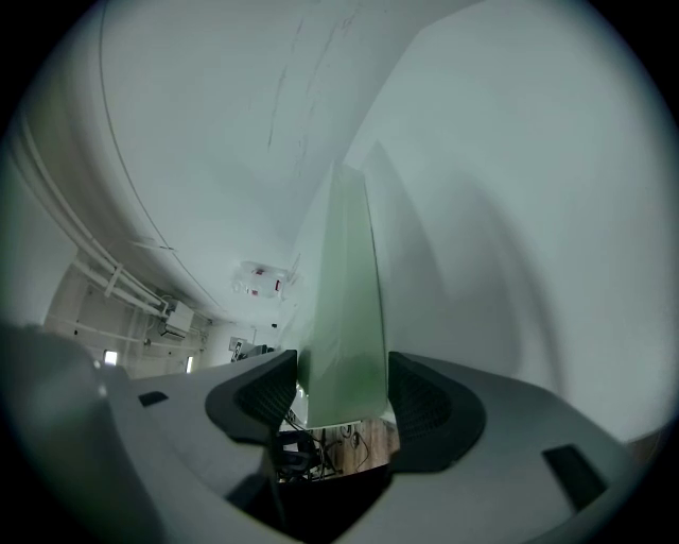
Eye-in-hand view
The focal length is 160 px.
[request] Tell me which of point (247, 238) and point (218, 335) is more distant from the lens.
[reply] point (218, 335)
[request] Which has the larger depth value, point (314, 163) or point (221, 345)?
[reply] point (221, 345)
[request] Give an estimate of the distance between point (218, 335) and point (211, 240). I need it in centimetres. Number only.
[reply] 468
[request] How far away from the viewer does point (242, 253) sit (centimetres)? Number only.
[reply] 121
